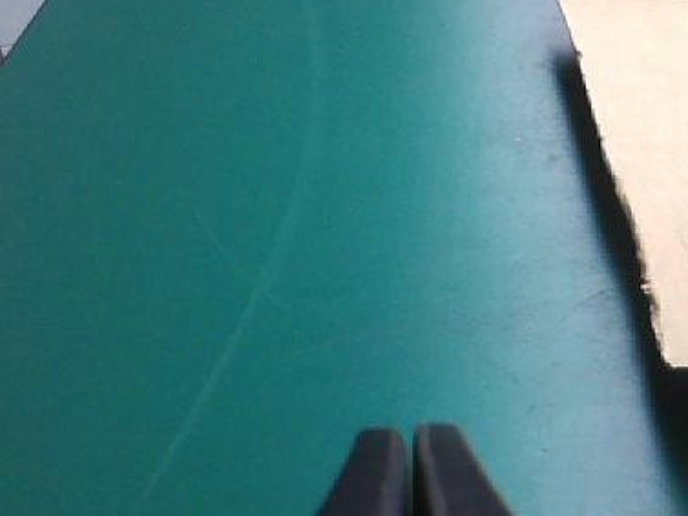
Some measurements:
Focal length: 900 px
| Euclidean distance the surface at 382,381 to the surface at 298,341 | 41mm |
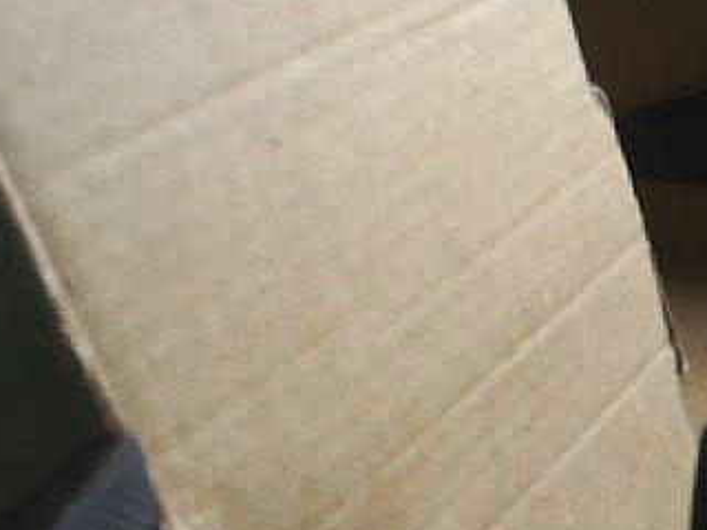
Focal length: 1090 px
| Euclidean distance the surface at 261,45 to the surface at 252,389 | 42mm |
